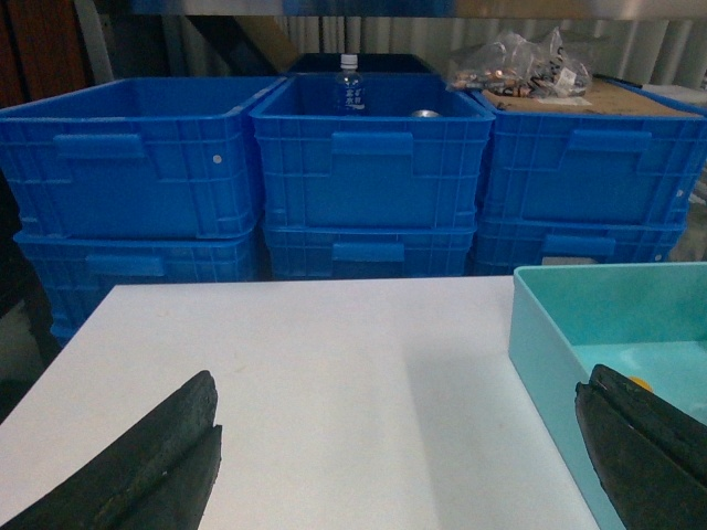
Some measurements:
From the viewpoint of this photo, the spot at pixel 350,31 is 185.7 cm away.
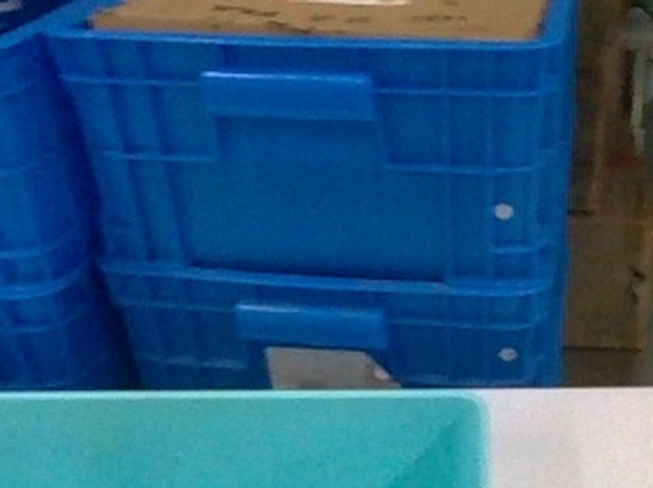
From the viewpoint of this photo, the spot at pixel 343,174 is 61.1 cm away.
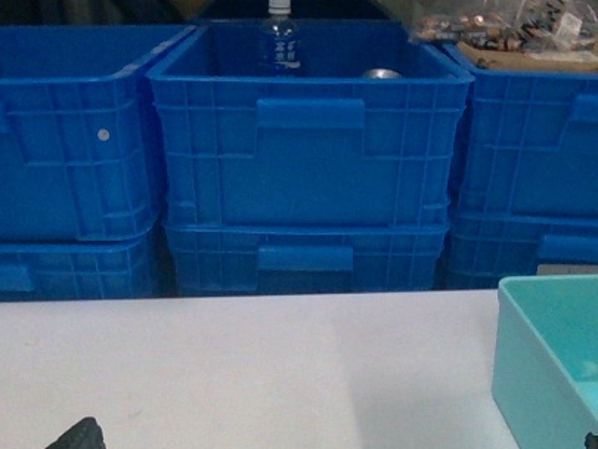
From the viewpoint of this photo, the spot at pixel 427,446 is 42.1 cm away.
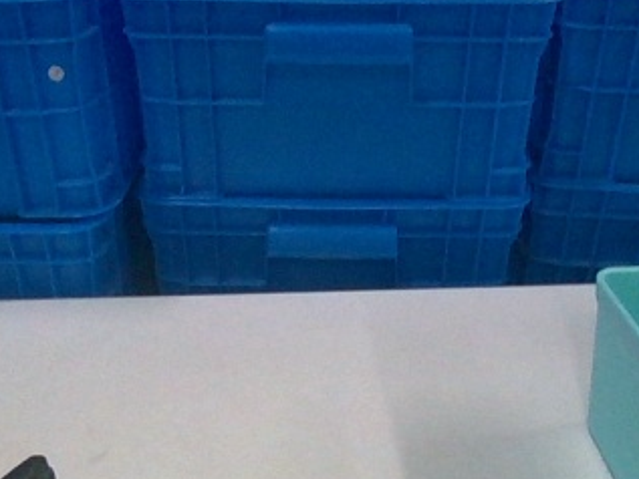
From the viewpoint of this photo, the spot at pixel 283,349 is 55.2 cm away.
